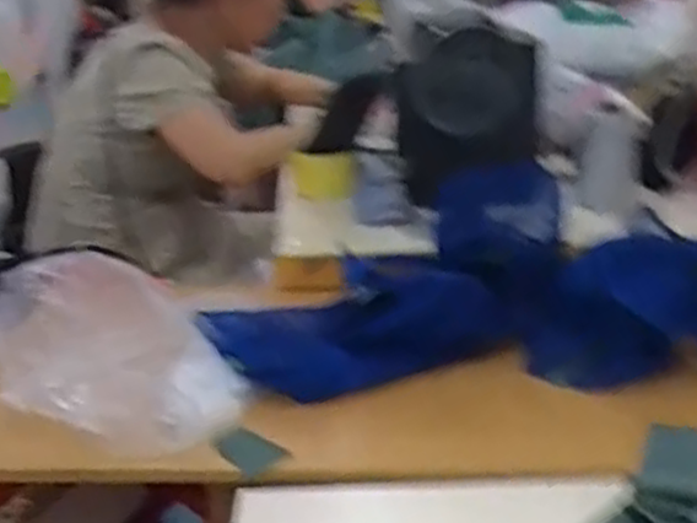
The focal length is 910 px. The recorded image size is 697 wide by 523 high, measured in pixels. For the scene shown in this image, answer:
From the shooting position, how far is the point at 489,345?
28.40 inches

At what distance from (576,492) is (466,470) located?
0.067m

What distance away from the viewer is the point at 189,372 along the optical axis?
65.5 centimetres

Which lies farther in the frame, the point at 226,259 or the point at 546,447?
the point at 226,259

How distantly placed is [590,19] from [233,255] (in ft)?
3.123

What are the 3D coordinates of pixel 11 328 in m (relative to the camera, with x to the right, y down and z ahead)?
(-0.245, 0.049, 0.649)

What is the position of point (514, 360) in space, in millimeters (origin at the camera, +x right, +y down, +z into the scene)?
(130, 78, 718)

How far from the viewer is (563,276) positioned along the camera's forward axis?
0.714 metres

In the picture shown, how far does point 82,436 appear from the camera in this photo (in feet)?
1.920

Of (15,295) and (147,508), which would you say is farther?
(147,508)

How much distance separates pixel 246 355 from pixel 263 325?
0.030 m

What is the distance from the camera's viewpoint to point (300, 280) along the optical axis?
0.930 metres

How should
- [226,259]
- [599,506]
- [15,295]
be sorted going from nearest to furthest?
1. [599,506]
2. [15,295]
3. [226,259]

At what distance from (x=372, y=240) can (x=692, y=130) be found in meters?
0.380

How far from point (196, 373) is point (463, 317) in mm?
210

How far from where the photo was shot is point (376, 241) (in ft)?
3.245

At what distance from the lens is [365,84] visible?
1034 mm

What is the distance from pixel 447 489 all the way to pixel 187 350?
0.226 meters

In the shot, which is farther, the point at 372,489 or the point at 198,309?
the point at 198,309

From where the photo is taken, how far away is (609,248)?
0.708 metres

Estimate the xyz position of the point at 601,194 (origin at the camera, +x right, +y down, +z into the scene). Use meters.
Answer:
(0.285, -0.075, 1.035)

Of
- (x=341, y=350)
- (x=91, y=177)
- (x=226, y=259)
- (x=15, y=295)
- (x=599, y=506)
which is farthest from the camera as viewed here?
(x=226, y=259)

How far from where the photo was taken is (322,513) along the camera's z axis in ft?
1.746
